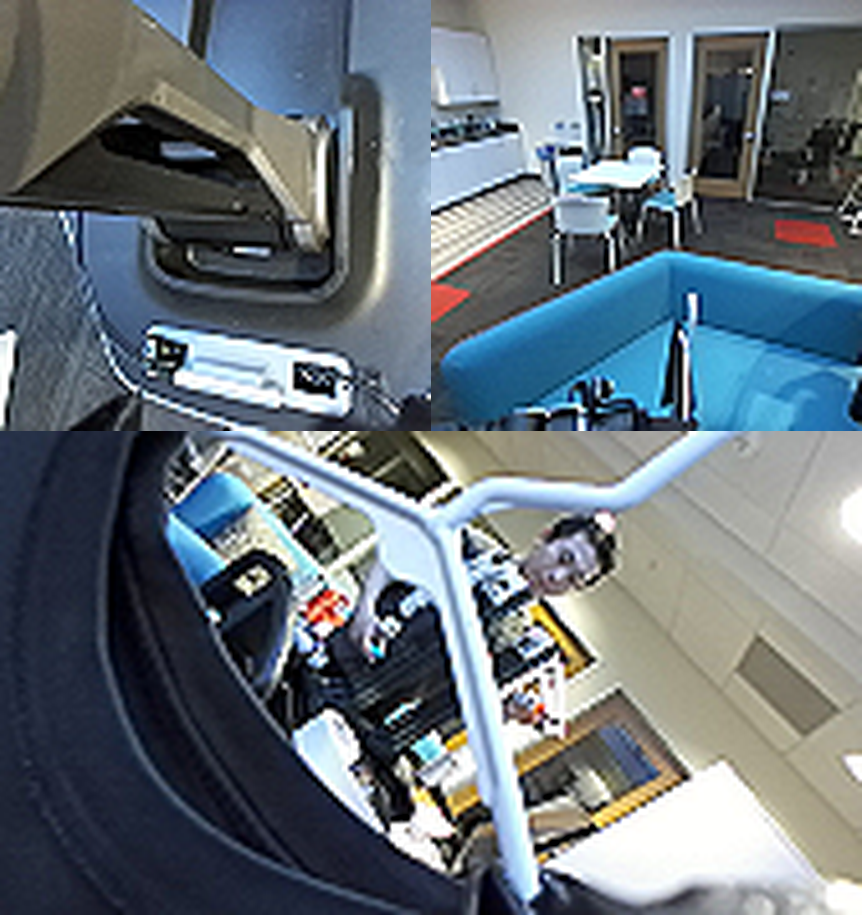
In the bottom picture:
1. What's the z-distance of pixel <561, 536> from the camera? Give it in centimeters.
~114.7cm.
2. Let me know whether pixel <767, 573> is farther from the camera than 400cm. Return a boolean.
False
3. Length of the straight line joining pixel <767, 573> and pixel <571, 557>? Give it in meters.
~1.804m.
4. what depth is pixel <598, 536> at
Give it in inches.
~44.4in.
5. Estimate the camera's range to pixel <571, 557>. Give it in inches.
~44.7in.
